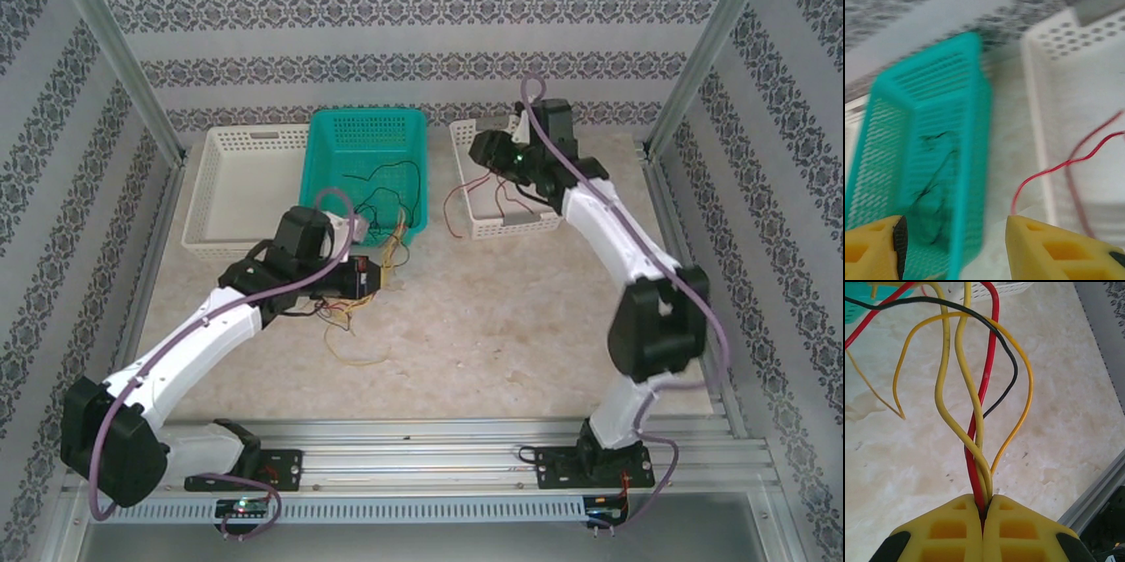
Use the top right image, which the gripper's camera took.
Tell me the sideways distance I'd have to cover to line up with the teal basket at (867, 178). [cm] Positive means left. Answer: 16.1
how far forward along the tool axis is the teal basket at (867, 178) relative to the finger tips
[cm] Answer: 29.5
